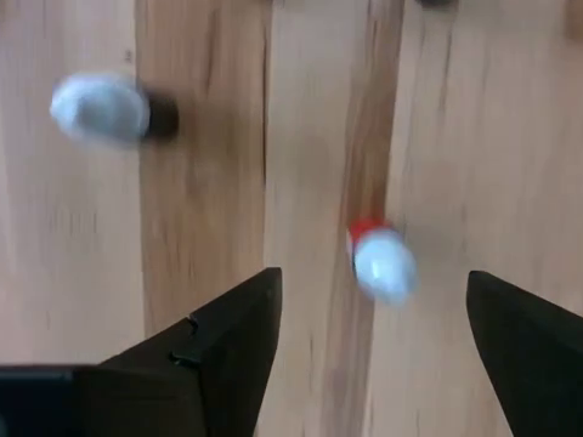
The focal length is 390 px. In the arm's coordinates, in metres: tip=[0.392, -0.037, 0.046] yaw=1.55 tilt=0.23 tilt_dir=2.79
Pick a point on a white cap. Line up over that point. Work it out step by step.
White cap: at (385, 266)
Where the gripper would land: (383, 290)
Offset right in the image ≈ 0.001 m
Offset up in the image ≈ 0.007 m
Image right, in the arm's axes = (cos(yaw), sin(yaw)) = (cos(1.55), sin(1.55)) = (0.021, 1.000)
Image up, in the arm's axes = (-sin(yaw), cos(yaw)) = (-1.000, 0.021)
Move = offset right × image right + offset up × image up = 0.001 × (0.021, 1.000) + 0.007 × (-1.000, 0.021) = (-0.007, 0.001) m
Target = tip + move = (0.392, -0.037) + (-0.007, 0.001) = (0.385, -0.036) m
Length of the move = √((-0.007)² + 0.001²) = 0.007 m
Lined up to begin with (within 0.02 m)? 0.007 < 0.02, so yes
